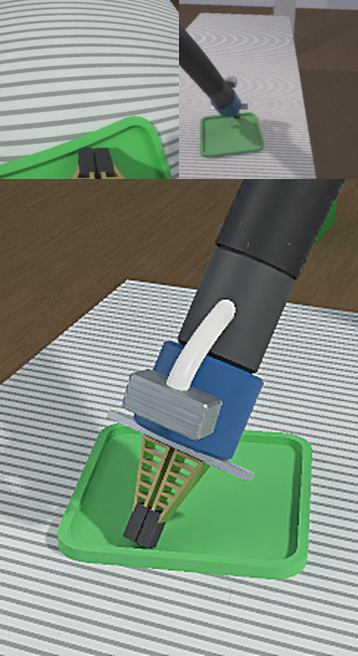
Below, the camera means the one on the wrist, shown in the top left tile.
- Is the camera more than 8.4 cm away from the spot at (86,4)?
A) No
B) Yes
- B
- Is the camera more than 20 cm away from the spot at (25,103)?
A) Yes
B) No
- B
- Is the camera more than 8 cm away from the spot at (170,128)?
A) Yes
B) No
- A
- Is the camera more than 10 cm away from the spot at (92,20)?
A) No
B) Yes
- B
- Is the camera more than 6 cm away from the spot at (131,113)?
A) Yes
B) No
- A
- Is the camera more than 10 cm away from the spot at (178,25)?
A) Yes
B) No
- A
